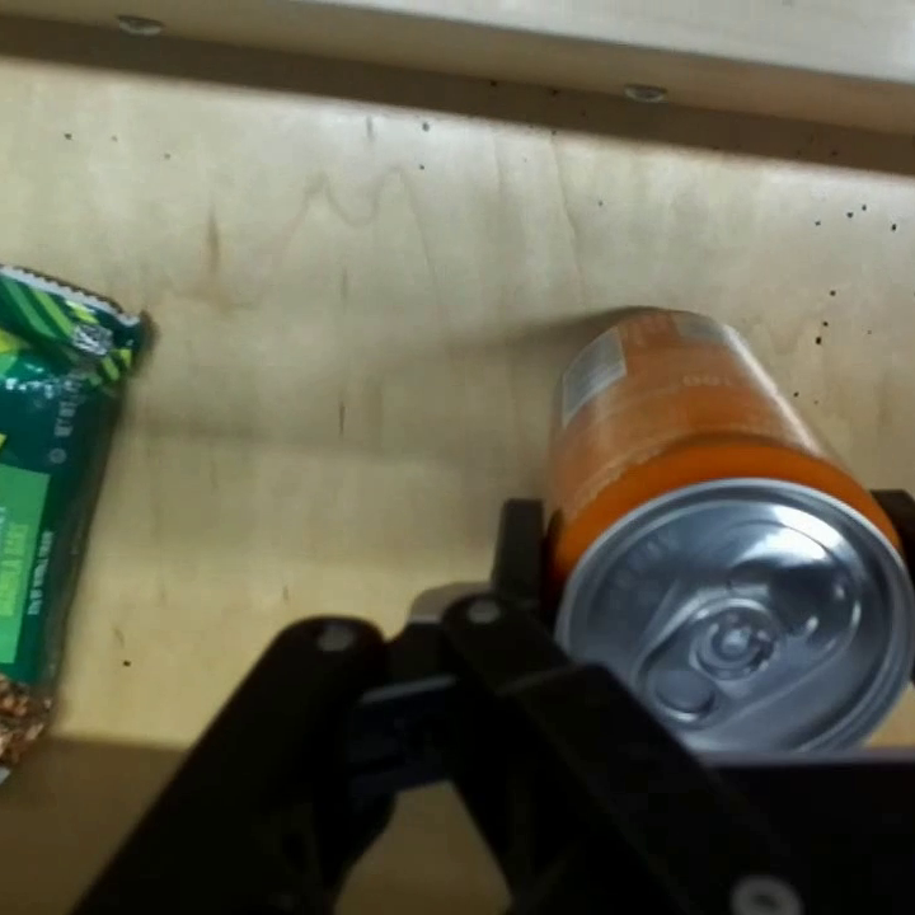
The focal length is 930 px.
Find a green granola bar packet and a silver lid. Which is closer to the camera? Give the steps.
Green granola bar packet: at (32, 347), depth: about 21.6 cm
Silver lid: at (737, 601), depth: about 13.9 cm
Depths: 13.9 < 21.6
Closer: silver lid
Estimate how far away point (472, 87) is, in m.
0.215
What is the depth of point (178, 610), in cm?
25.4
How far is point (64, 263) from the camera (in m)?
0.227
